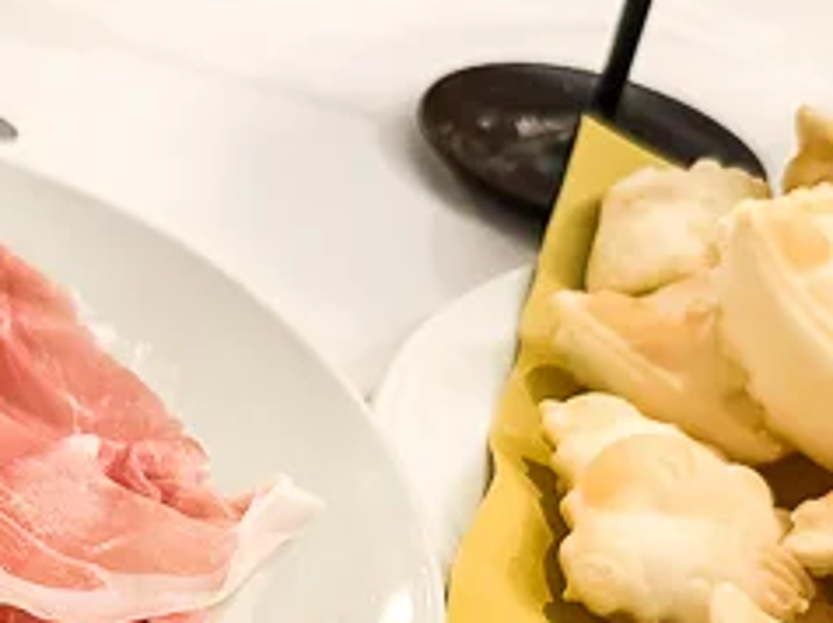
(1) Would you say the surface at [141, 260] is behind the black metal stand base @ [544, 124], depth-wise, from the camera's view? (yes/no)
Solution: no
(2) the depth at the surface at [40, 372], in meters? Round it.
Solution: 0.58 meters
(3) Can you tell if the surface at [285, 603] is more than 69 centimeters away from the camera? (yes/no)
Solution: no
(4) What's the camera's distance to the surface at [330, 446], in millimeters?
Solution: 567 millimeters
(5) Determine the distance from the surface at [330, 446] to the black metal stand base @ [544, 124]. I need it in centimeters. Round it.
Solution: 22 centimeters
